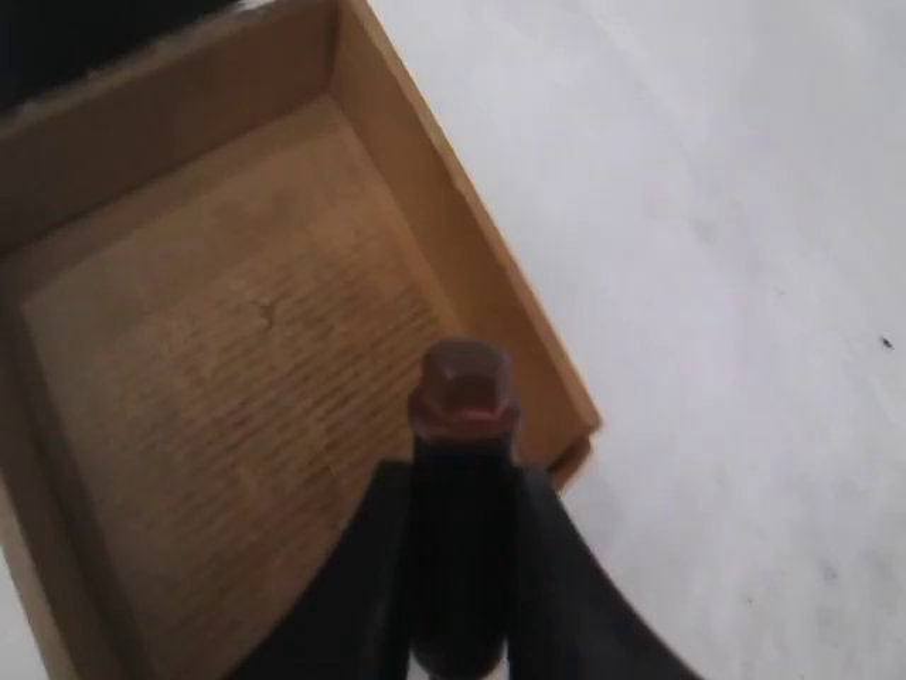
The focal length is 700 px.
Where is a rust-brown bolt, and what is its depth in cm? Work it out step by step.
Position in the image: (463, 397)
Endpoints: (463, 338), (465, 438)
Apparent size = √((465 - 463)² + (438 - 338)²) = 100 px
Physical size ≈ 1.5 cm
Distance from the camera = focal length · physical size / apparent size = 700 · 1.5 / 100 = 10.5 cm
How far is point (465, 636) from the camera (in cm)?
10.7
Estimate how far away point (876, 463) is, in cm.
25.1
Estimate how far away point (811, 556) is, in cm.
23.3
